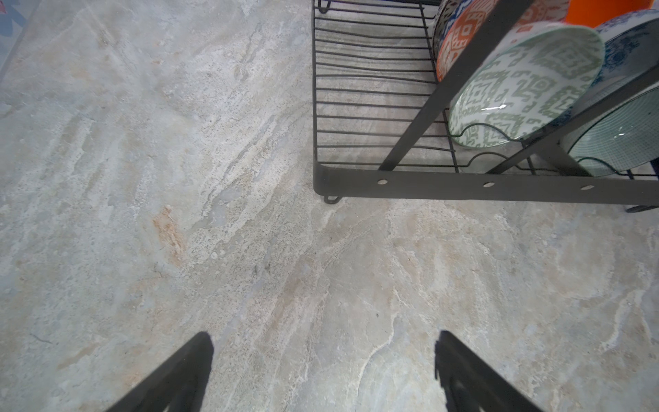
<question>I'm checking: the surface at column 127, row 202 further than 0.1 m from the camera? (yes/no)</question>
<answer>Yes.</answer>
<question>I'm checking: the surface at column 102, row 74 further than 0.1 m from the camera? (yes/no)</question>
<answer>Yes.</answer>
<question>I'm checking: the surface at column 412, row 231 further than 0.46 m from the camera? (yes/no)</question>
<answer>No.</answer>
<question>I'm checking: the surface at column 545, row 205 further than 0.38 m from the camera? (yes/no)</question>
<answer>No.</answer>
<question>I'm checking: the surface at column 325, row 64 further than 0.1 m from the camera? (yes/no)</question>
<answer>Yes.</answer>
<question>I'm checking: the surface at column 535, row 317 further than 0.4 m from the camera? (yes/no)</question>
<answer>No.</answer>
